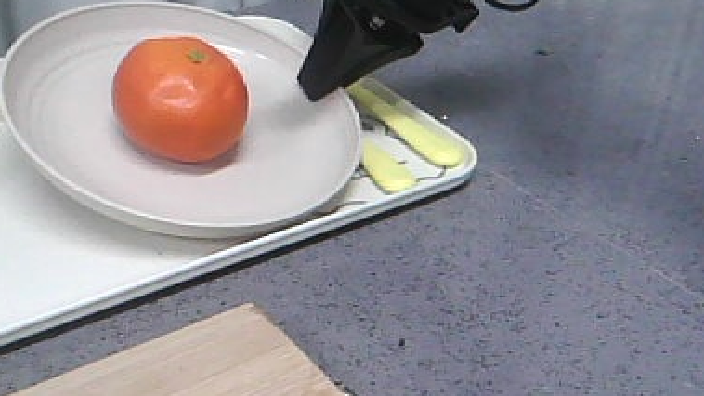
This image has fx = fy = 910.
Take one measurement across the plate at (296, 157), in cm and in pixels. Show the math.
Physical size ~ 19.3 cm
Edge pixels: (2, 75), (355, 164)
Size in the image = sqrt((355 - 2)**2 + (164 - 75)**2) = 364 px
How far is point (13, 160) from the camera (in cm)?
52.6
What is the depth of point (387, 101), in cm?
61.4
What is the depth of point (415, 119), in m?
0.595
